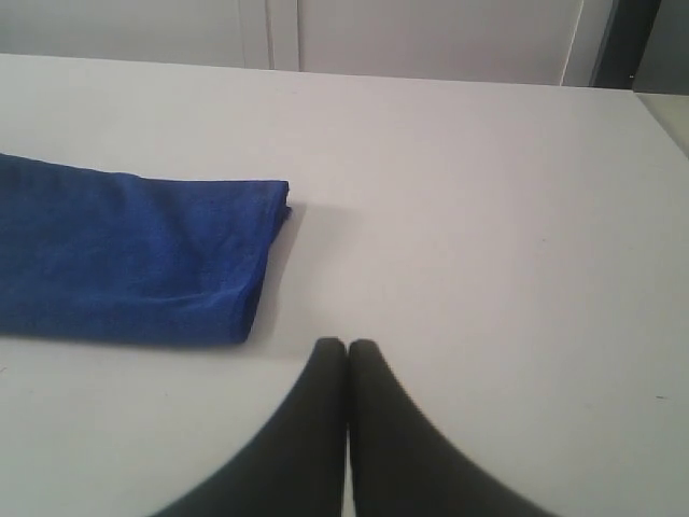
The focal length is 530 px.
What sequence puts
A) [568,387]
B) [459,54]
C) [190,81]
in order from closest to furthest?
1. [568,387]
2. [190,81]
3. [459,54]

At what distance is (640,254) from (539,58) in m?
0.54

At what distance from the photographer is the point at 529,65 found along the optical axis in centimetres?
85.7

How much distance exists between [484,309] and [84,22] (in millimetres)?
872

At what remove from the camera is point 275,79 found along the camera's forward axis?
0.70 meters

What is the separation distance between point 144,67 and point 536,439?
2.191 feet

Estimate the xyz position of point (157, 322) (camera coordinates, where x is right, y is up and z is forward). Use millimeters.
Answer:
(-114, -54, 328)

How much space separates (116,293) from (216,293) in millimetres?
65

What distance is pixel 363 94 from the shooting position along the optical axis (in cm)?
65.7

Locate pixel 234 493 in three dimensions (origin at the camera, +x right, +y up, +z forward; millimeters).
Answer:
(-13, -32, 65)

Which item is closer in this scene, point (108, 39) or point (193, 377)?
point (193, 377)

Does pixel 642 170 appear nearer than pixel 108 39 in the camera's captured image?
Yes

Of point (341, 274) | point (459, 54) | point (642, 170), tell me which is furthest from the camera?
point (459, 54)

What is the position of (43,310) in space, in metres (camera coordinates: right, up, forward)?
(-0.188, -0.048, 0.337)

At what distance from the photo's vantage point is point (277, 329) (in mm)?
341

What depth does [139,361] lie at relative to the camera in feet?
1.05

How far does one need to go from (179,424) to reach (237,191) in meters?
0.20

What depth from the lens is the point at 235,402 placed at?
297 mm

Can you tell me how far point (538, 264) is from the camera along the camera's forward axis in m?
0.40

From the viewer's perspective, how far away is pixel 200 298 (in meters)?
0.34

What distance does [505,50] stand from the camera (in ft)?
2.78

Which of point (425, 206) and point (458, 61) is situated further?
point (458, 61)

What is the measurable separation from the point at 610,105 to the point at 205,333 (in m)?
0.55
